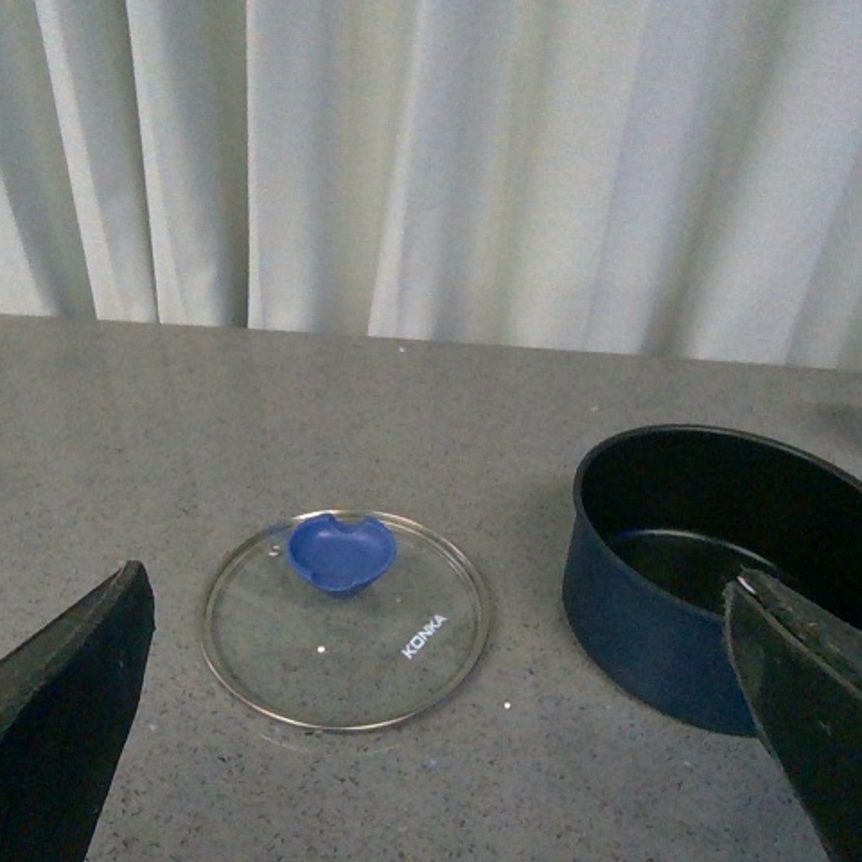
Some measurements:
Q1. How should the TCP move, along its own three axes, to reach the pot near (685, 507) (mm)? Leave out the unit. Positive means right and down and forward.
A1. +199, +200, +304

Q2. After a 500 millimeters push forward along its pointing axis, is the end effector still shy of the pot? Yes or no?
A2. no

